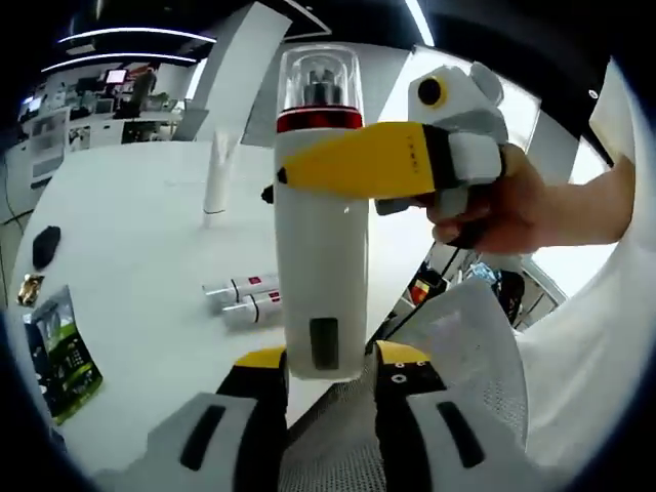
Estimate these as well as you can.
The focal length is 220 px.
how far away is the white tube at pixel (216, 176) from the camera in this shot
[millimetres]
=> 317 millimetres
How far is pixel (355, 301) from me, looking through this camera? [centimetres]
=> 8.7 centimetres
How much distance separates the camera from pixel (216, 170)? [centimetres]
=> 31.0 centimetres
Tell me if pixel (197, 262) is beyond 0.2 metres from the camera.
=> yes
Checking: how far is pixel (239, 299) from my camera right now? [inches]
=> 9.4 inches
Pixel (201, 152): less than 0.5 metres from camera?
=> no
